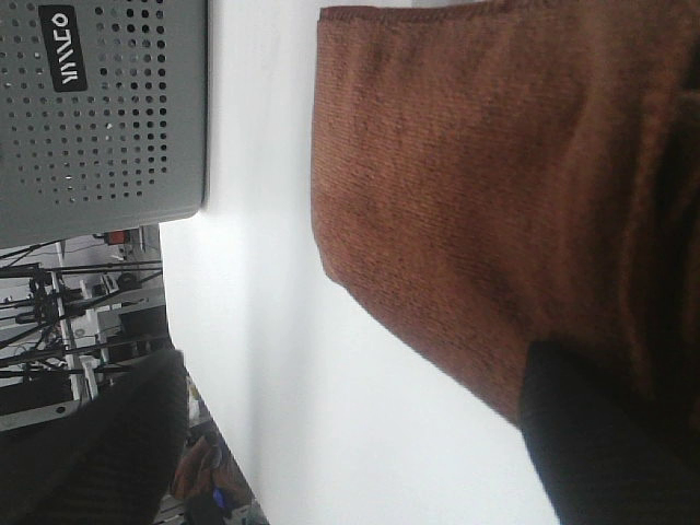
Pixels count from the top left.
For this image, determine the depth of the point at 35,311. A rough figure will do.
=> 112 inches
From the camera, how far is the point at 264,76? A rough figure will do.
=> 13 inches
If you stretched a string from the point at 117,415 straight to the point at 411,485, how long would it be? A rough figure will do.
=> 8 inches
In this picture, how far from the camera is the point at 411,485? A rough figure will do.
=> 10 inches
